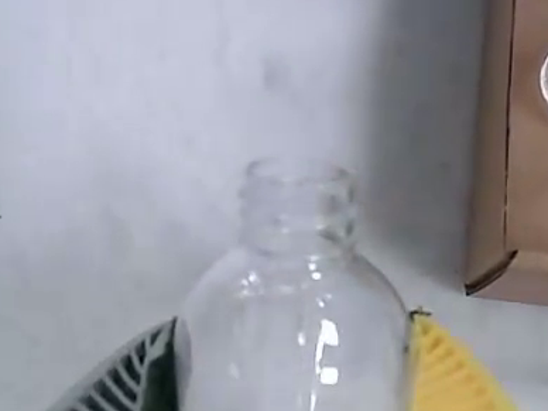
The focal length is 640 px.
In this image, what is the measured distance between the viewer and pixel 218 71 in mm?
222

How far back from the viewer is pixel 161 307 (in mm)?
204

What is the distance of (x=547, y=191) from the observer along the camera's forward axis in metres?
0.198

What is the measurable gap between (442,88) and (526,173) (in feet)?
0.123

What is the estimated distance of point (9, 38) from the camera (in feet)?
0.773

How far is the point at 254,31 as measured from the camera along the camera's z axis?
225 millimetres

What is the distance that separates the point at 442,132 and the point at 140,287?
110 millimetres

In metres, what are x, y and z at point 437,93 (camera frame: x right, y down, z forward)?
(0.053, -0.036, 0.211)

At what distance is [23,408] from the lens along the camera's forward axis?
200 mm

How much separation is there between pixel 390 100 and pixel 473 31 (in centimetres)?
3.5

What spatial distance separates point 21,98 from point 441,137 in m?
0.147

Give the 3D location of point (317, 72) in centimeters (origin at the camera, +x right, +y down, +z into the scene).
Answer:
(1.4, -4.5, 21.8)

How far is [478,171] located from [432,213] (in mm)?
18

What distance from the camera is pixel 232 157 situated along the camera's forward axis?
21.4 centimetres

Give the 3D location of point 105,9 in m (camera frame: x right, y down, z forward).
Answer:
(-0.062, -0.072, 0.234)

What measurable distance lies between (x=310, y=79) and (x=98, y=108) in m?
0.075

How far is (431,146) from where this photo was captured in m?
0.206

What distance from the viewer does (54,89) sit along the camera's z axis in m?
0.228
